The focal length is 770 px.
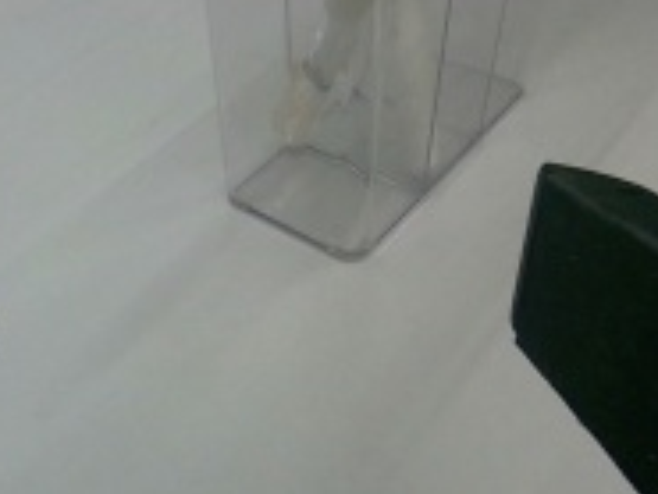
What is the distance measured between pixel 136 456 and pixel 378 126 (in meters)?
0.118

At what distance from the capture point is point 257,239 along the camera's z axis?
0.899ft

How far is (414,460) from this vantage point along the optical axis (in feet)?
0.701

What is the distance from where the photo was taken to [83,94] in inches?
13.44

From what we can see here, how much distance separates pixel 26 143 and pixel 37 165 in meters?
0.016

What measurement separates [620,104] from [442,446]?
17.9cm

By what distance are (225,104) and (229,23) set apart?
0.105 ft

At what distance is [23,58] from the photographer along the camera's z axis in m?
0.364

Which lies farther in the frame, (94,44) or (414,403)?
(94,44)

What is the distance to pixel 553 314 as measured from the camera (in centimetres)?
10.5

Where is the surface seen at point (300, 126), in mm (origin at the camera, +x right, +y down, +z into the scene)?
(-10, -37, 240)

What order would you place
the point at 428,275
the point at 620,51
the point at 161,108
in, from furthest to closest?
the point at 620,51, the point at 161,108, the point at 428,275

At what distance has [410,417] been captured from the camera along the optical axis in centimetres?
22.3

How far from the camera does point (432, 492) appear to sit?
0.207 meters

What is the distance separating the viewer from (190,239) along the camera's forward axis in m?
0.274

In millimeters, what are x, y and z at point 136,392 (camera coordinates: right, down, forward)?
(-58, 44, 227)

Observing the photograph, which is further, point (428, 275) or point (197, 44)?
point (197, 44)

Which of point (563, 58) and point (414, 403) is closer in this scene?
point (414, 403)

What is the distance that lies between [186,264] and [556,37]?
0.682ft

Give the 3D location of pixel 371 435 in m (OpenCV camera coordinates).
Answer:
(0.011, 0.052, 0.219)

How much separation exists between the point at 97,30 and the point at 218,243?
176 mm

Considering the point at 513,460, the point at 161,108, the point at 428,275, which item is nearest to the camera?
the point at 513,460

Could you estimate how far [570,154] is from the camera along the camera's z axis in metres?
0.308
